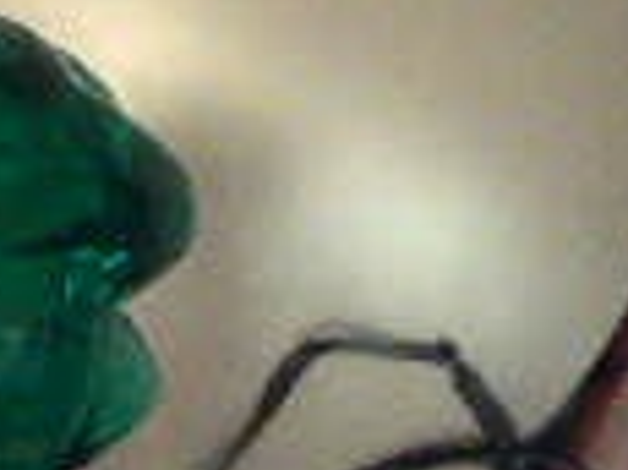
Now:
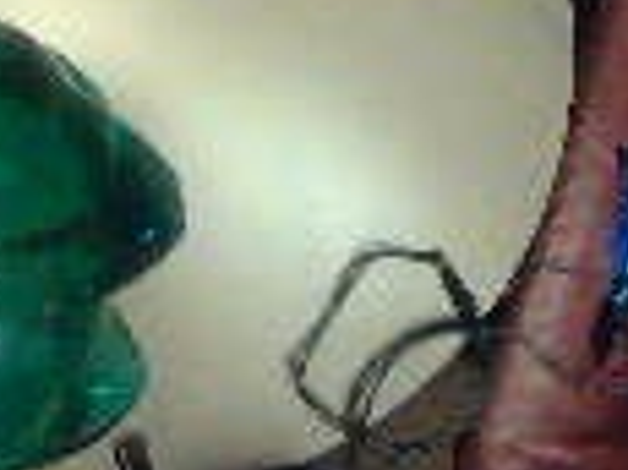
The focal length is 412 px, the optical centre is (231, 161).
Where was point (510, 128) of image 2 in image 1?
[582, 147]
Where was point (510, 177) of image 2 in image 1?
[583, 228]
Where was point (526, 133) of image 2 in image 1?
[611, 156]
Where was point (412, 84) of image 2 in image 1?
[394, 76]
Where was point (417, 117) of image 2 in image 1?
[406, 129]
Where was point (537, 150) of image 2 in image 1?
out of view
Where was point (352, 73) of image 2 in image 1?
[285, 63]
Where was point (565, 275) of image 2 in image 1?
out of view
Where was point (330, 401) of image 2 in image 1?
out of view
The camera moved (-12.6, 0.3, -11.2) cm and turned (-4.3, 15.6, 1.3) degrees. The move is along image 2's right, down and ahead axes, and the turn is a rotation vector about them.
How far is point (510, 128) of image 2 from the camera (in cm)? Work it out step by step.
Match in image 1: (582, 147)
Lens distortion: too large to triangulate
Depth ≈ 35.5 cm
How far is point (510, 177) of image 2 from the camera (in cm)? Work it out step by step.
Match in image 1: (583, 228)
Lens distortion: too large to triangulate
Depth ≈ 36.2 cm
